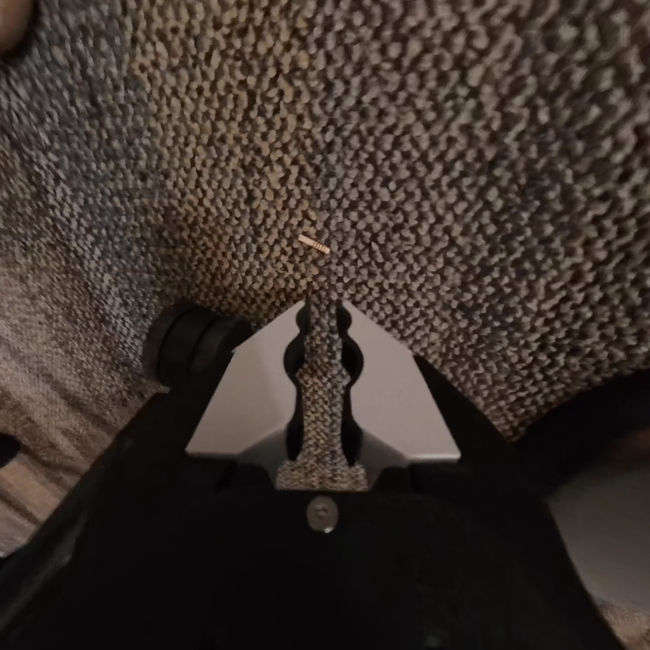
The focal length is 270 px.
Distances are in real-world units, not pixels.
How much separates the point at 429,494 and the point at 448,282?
0.12 meters

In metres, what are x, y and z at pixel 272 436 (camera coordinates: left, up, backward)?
(0.013, -0.028, -0.067)

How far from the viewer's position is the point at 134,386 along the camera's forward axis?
293 millimetres

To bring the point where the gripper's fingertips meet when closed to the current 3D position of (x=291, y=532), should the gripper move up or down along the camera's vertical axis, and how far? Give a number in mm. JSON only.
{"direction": "down", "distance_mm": 51}

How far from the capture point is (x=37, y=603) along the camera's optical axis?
0.488 ft

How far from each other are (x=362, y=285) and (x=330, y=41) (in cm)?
10.8

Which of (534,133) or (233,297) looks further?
(233,297)

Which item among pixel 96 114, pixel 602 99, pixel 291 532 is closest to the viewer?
pixel 291 532

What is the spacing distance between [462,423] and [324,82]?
5.71 inches

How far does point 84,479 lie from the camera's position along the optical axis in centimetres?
16.6

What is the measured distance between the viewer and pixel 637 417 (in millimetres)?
139

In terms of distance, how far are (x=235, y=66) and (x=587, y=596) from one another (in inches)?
7.86

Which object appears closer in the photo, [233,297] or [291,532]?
[291,532]

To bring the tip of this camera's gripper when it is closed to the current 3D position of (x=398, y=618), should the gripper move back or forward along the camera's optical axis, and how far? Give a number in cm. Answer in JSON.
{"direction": "back", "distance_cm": 11.4}

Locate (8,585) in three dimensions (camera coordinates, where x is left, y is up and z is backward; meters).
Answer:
(0.176, -0.145, -0.152)

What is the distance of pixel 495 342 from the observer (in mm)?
158

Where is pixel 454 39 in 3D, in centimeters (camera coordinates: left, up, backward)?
(-4.9, 10.7, -10.2)

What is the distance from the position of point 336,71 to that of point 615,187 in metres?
0.12

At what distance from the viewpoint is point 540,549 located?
0.160 feet

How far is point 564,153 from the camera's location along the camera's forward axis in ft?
0.36

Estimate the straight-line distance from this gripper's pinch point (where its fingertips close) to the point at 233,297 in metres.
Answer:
0.08

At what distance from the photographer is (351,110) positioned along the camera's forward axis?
0.399ft

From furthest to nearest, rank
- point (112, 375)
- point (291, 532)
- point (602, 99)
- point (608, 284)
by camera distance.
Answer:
point (112, 375) > point (608, 284) > point (602, 99) > point (291, 532)

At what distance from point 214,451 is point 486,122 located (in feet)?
0.50

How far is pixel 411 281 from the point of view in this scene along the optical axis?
0.503 ft

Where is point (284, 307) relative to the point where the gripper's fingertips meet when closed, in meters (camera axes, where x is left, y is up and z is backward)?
(0.028, -0.002, -0.034)
